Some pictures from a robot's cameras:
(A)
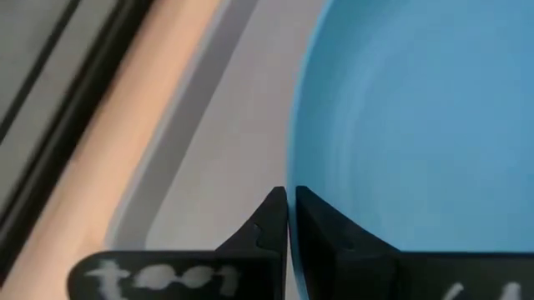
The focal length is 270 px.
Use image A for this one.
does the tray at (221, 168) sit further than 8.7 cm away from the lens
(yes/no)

yes

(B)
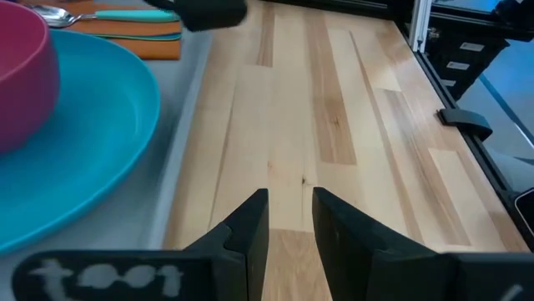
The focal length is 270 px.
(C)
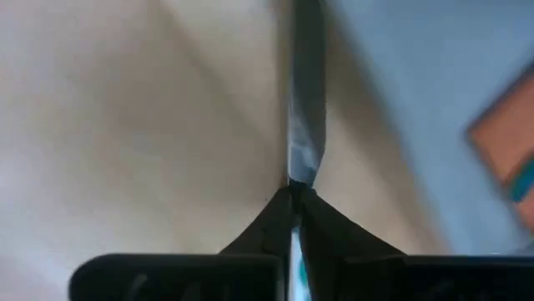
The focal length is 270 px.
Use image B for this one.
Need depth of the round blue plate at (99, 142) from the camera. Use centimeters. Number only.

23.9

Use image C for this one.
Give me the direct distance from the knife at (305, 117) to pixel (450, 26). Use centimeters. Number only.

6.5

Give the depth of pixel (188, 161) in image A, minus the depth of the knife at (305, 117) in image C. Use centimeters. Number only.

11.0

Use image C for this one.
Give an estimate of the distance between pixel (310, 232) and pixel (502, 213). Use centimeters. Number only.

13.8

